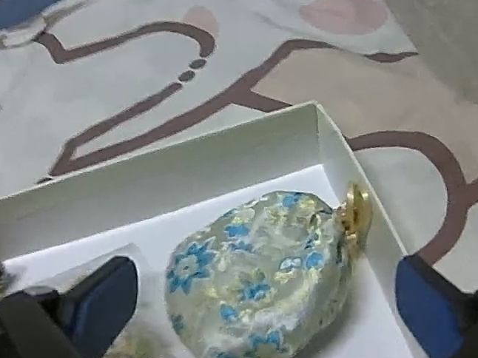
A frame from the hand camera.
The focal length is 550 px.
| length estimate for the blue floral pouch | 0.108 m |
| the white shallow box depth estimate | 0.298 m |
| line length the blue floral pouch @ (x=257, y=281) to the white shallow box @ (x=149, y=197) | 0.090 m |
